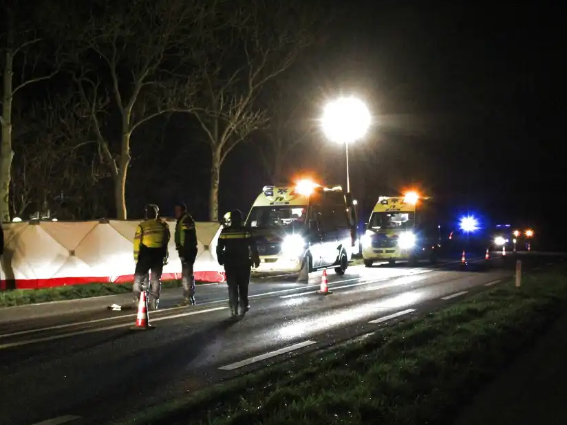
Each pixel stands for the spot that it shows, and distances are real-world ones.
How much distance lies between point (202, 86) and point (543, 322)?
26254 mm

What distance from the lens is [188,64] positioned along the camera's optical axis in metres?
34.4

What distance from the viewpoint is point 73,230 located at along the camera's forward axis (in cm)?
1954

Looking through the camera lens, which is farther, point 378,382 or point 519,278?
point 519,278

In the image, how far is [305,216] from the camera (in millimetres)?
22780

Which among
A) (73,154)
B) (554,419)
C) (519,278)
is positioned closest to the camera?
(554,419)

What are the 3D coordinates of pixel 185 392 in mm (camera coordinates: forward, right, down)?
(7888, -1017, 1867)

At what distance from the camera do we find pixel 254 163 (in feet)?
185

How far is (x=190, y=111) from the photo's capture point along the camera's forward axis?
1319 inches

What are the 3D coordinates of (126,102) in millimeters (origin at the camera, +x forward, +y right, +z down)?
(33223, -6874, -4798)

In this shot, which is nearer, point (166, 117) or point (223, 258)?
point (223, 258)

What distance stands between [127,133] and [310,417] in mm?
26517

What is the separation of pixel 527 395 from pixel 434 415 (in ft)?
4.69

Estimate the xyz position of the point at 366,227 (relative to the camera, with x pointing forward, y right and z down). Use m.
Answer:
(30.96, 3.38, 0.63)

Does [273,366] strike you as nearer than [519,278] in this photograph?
Yes

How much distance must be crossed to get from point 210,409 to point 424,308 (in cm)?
914

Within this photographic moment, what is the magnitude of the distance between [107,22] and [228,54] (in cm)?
851

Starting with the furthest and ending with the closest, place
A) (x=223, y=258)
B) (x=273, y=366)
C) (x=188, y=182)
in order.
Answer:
(x=188, y=182), (x=223, y=258), (x=273, y=366)

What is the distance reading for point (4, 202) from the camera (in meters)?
24.5

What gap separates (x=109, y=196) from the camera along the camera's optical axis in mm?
51769

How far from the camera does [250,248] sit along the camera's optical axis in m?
13.5

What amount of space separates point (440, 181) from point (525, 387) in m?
54.8

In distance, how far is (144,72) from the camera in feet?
101
